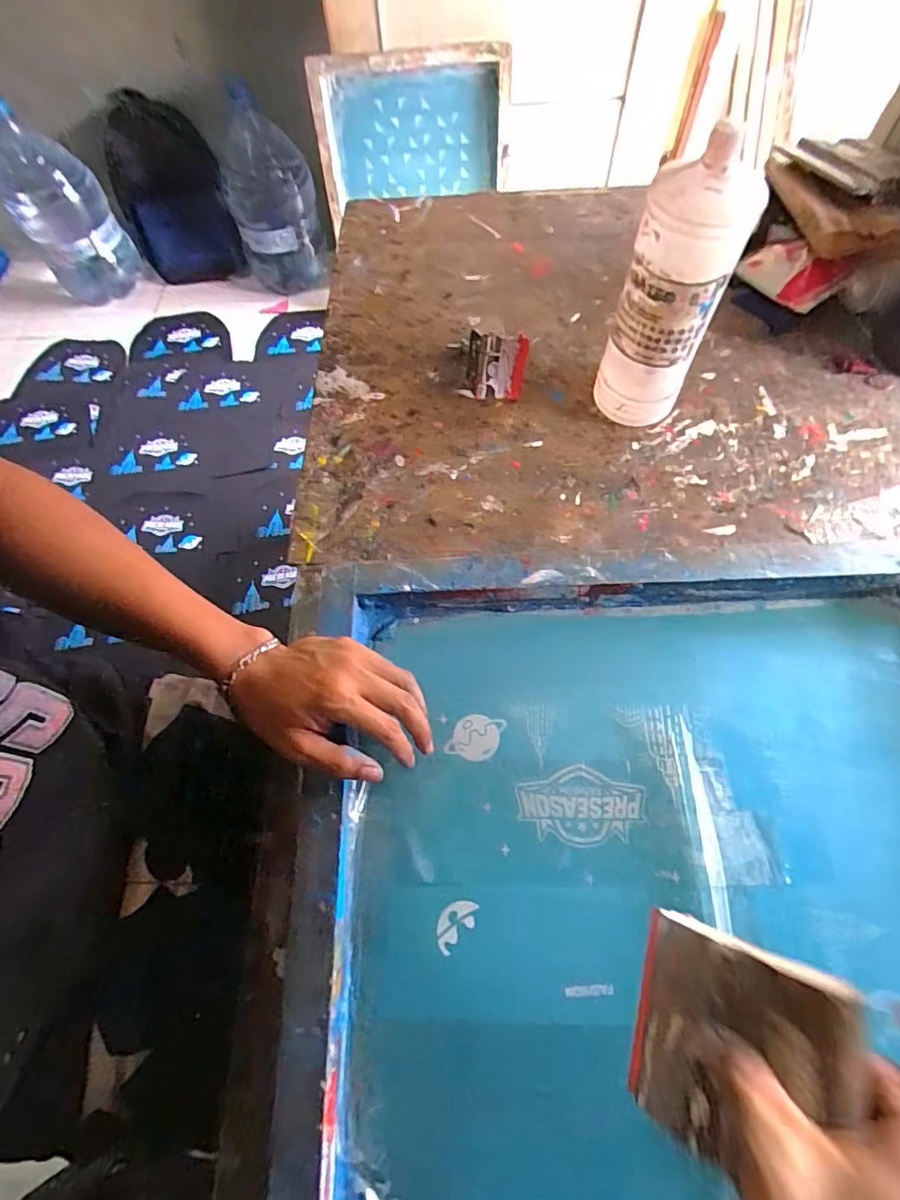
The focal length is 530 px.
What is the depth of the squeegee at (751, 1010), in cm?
23.1
